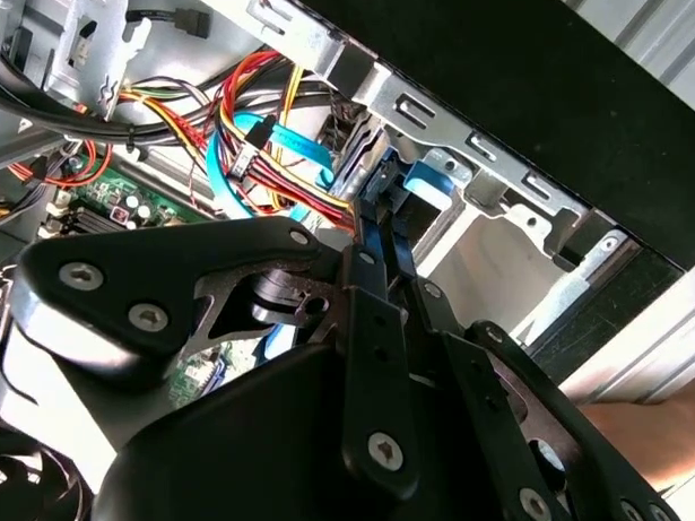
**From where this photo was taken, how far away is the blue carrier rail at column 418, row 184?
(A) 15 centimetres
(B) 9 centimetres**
A

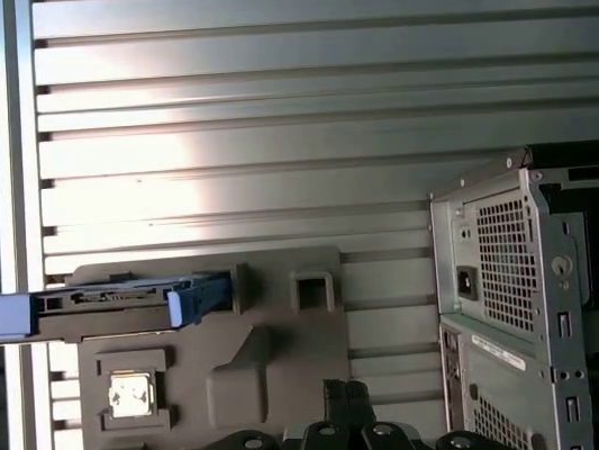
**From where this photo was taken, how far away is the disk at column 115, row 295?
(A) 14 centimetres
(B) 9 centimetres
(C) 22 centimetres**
C

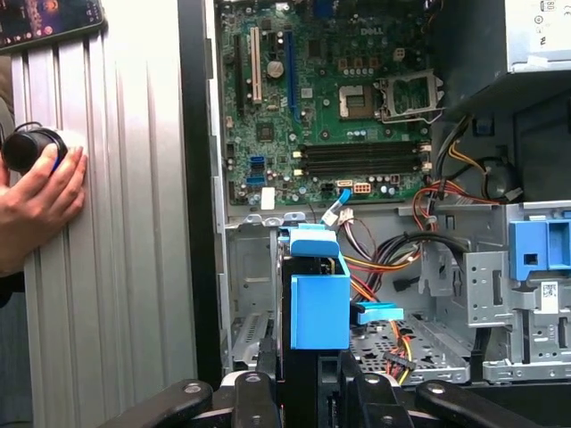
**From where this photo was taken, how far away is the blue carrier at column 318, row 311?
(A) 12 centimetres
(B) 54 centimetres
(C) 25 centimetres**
A

